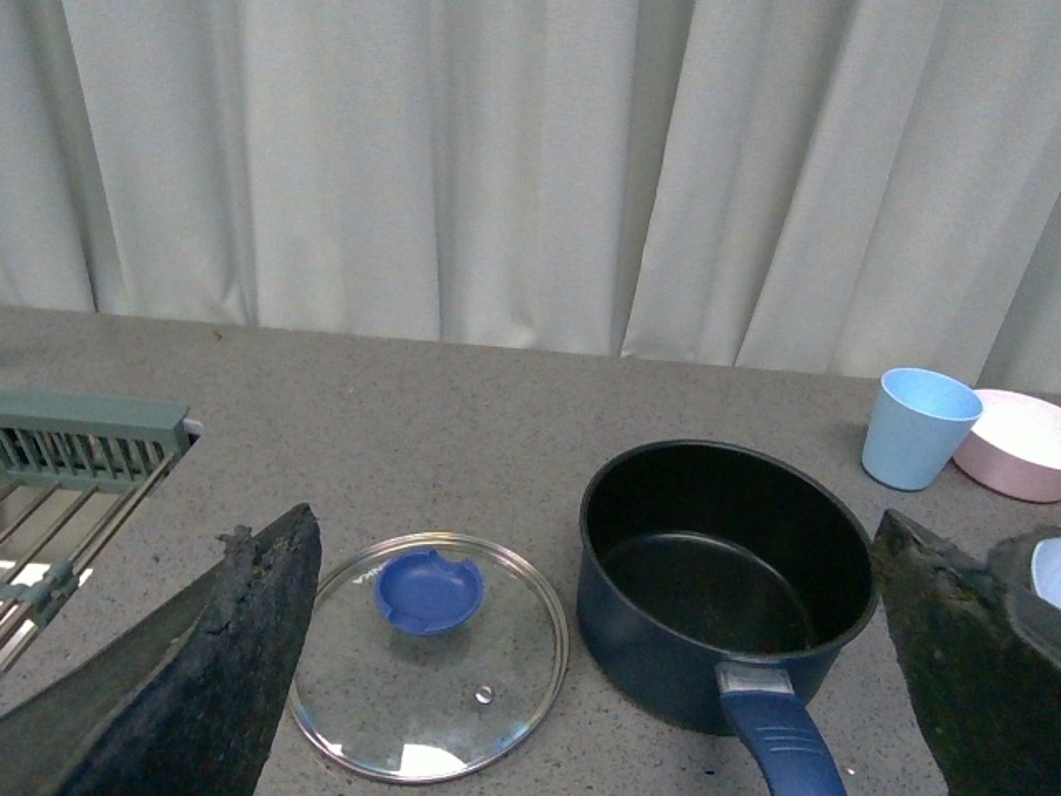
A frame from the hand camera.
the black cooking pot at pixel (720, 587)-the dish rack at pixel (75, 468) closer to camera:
the black cooking pot
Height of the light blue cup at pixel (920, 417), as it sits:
3 inches
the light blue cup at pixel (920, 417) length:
4 inches
